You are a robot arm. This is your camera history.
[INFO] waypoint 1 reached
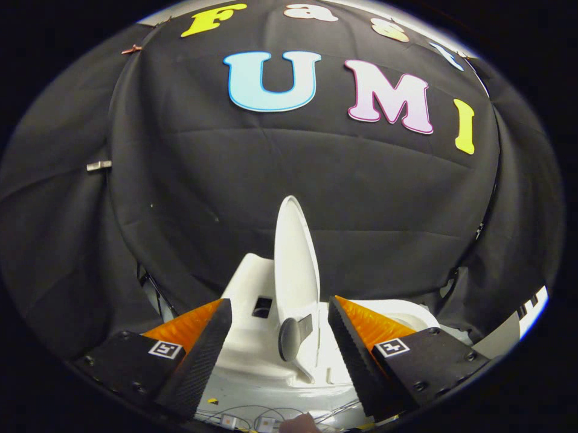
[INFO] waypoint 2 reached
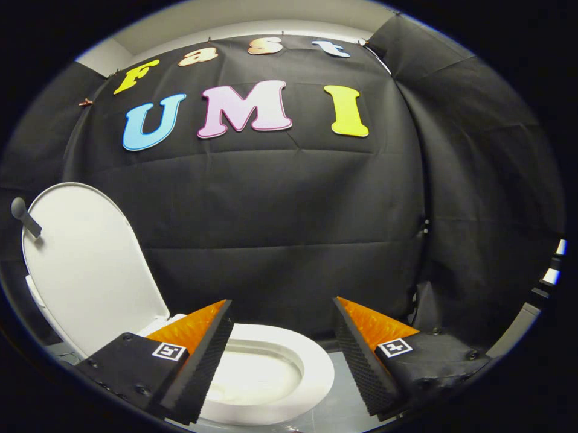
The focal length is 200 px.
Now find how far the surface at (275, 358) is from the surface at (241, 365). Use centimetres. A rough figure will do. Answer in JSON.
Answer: {"estimate_cm": 9}
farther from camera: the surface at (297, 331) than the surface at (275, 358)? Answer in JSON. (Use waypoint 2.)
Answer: {"estimate": true}
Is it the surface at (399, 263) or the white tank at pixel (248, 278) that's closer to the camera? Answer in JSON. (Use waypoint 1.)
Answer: {"estimate": "white tank at pixel (248, 278)"}
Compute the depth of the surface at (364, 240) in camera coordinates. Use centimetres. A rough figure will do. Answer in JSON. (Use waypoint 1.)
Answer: {"estimate_cm": 76}
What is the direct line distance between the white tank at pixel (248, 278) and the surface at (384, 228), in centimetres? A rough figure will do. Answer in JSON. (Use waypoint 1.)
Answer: {"estimate_cm": 58}
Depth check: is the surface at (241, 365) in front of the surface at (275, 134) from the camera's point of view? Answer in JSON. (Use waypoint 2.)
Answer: {"estimate": true}
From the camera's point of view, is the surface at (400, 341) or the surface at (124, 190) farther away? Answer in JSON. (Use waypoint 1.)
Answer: {"estimate": "surface at (124, 190)"}
